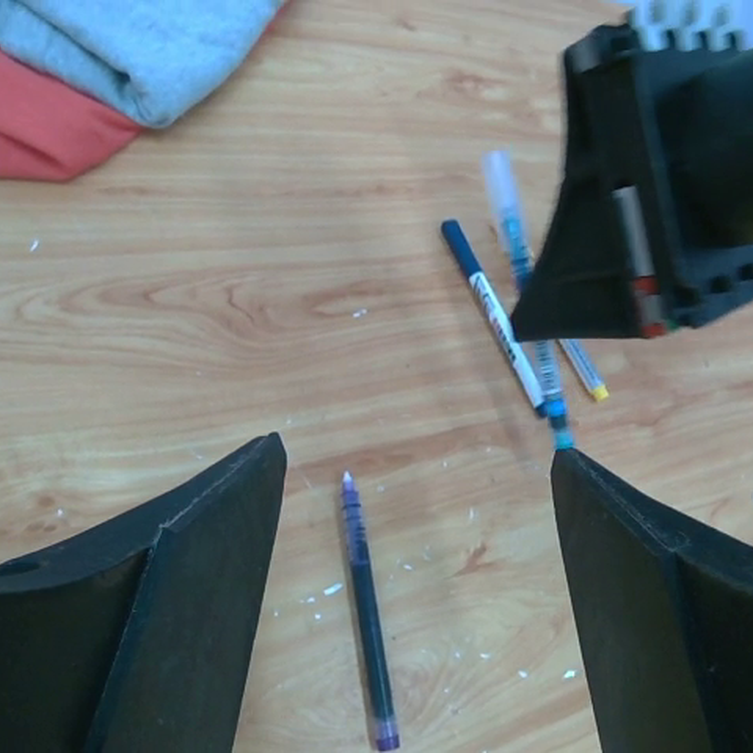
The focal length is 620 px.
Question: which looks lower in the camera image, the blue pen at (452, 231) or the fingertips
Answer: The fingertips are lower in the camera image.

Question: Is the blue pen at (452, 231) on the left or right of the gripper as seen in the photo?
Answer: I'm going with right.

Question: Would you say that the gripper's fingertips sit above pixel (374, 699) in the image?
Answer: Yes.

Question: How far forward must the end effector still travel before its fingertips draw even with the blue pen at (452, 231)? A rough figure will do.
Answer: Approx. 10 inches.

